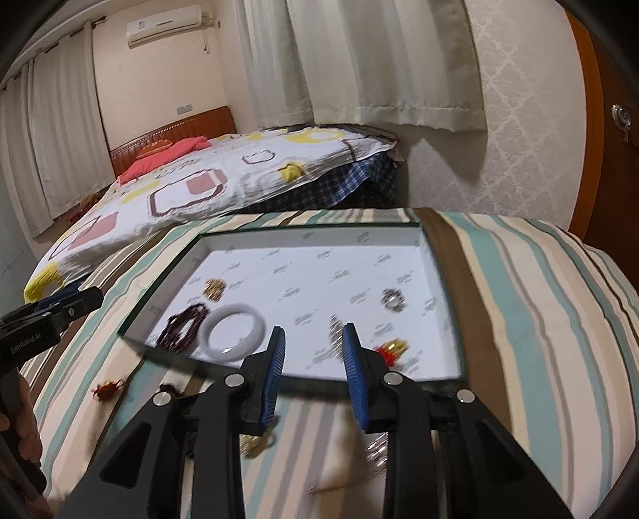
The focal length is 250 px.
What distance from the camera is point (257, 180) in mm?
686

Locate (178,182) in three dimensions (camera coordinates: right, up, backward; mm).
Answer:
(-448, 306, -697)

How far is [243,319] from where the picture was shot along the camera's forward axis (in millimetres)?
246

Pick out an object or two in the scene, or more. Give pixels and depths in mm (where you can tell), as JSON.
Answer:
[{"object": "box", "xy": [399, 266], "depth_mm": 273}, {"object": "bangle", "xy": [233, 332]}]

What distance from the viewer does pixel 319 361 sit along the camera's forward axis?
0.641 feet

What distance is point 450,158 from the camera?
67.5 cm

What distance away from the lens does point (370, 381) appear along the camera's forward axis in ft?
0.255

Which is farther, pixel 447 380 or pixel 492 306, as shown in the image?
pixel 492 306

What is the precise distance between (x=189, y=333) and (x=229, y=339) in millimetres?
45

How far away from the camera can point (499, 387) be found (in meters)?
0.136

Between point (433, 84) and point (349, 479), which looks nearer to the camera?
point (349, 479)

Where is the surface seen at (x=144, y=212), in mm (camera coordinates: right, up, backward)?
(-492, 180, -581)

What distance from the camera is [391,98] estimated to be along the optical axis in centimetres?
67.2

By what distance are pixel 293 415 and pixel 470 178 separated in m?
0.846

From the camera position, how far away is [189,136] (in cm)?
202.5

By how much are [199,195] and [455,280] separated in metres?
0.670

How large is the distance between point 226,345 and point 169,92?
111.27 inches

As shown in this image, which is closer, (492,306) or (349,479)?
(349,479)
